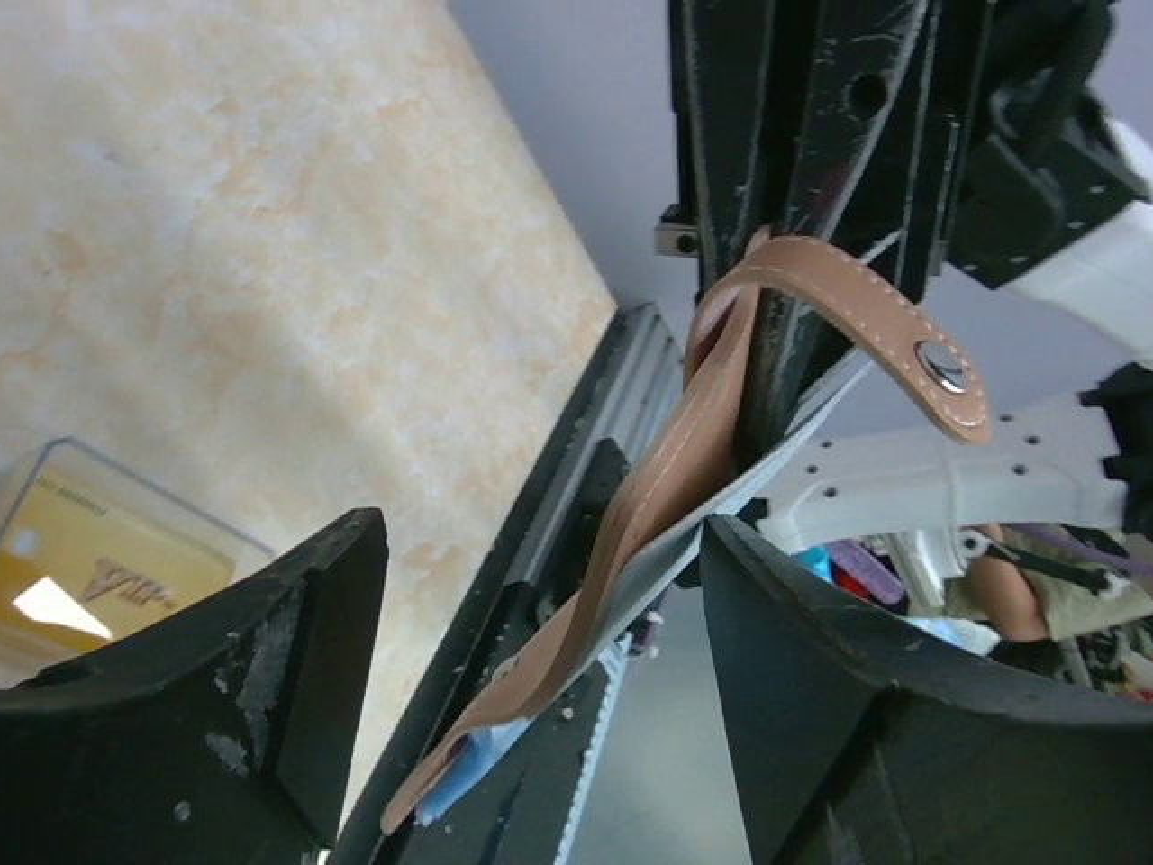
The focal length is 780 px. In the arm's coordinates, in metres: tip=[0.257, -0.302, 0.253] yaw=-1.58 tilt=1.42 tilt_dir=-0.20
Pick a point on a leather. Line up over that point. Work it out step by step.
Leather: pixel (791, 265)
Going straight down, the gripper lands at: (34, 665)
Gap right in the image ≈ -0.012 m (as if seen from straight overhead; perspective puts the point's pixel right of the landing spot)
Gap up in the image ≈ 0.026 m
Image right, in the arm's axes = (cos(yaw), sin(yaw)) = (cos(-1.58), sin(-1.58)) = (-0.009, -1.000)
Image up, in the arm's axes = (-sin(yaw), cos(yaw)) = (1.000, -0.009)
Move = gap right * image right + gap up * image up = -0.012 * (-0.009, -1.000) + 0.026 * (1.000, -0.009) = (0.026, 0.012) m
Goal = tip + move = (0.257, -0.302) + (0.026, 0.012) = (0.283, -0.290) m
Length of the move = sqrt(0.026^2 + 0.012^2) = 0.029 m
Lined up to begin with (within 0.02 m)? 0.029 >= 0.02, so no
